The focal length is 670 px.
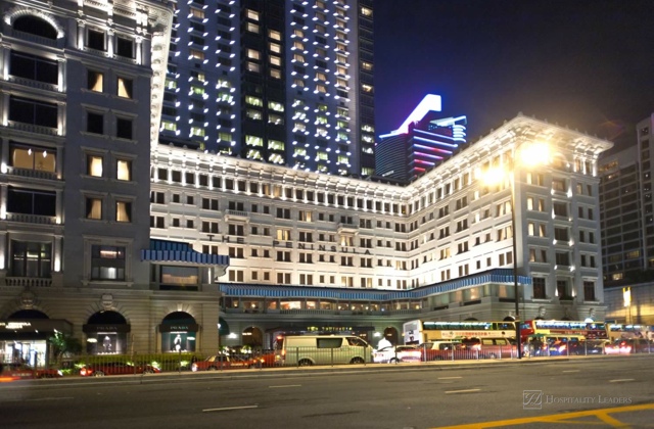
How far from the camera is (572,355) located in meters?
49.8

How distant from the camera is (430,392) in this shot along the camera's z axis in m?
19.8

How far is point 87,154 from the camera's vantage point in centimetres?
5341

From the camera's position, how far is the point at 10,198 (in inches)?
1960

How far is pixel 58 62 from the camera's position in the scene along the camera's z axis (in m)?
53.2

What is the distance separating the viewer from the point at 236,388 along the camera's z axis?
79.3 feet

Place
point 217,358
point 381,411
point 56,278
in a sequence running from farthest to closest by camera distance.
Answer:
point 56,278, point 217,358, point 381,411

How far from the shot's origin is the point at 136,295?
5275 cm

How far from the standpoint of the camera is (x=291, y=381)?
27.4 metres

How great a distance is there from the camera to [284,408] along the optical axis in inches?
661

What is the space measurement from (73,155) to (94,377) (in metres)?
27.1

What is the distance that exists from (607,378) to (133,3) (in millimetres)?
48214

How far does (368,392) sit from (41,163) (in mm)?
39983

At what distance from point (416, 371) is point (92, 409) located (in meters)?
20.3

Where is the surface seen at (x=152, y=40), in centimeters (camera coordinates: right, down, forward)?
(-1558, -1558, 6022)

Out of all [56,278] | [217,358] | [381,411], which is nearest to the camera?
[381,411]

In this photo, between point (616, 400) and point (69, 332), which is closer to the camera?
point (616, 400)

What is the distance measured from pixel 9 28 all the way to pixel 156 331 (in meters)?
25.9

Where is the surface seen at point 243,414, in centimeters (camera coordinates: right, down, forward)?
(-194, 465, 1566)

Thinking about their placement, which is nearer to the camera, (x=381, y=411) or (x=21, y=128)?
(x=381, y=411)

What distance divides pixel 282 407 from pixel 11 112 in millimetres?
42536

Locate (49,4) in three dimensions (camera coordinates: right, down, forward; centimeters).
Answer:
(-2179, -1649, 5288)
